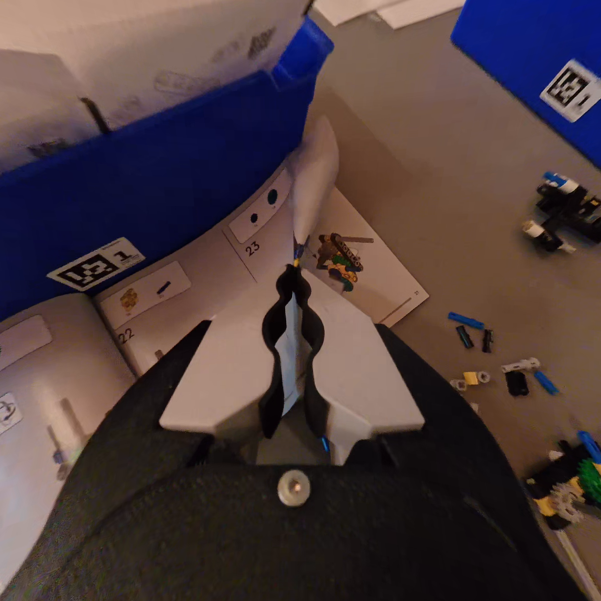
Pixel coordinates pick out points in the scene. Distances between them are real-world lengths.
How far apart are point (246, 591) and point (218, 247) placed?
0.181 metres

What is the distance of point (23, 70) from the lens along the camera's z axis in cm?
6.3

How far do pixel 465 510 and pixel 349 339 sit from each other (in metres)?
0.050

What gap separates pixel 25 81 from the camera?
6.6 cm

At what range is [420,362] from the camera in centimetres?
8.2

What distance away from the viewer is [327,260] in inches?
7.87

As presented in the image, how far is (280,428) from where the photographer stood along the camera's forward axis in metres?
0.166

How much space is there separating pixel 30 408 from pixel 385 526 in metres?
0.172

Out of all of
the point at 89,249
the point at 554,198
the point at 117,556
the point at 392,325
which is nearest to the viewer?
the point at 117,556

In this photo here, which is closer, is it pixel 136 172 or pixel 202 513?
pixel 202 513

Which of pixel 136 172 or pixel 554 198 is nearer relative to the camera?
pixel 136 172

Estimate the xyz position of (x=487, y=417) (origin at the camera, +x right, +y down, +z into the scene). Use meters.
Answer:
(0.122, 0.076, 0.180)

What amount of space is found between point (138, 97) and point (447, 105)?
287 millimetres

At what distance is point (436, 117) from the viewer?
0.259m

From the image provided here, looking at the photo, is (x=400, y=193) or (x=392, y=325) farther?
(x=400, y=193)

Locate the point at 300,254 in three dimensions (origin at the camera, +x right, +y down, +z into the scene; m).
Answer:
(0.000, -0.024, 0.144)

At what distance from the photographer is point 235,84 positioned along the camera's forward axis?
0.108 m

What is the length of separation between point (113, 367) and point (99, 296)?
0.174 feet

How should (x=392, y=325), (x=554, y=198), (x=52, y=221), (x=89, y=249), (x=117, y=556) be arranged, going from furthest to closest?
(x=554, y=198), (x=392, y=325), (x=89, y=249), (x=52, y=221), (x=117, y=556)

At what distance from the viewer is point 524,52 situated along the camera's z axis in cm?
25.2

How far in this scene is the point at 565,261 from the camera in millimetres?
224

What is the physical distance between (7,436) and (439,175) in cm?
33.1

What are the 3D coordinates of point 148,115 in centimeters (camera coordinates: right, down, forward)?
(-5.7, -6.9, 10.2)
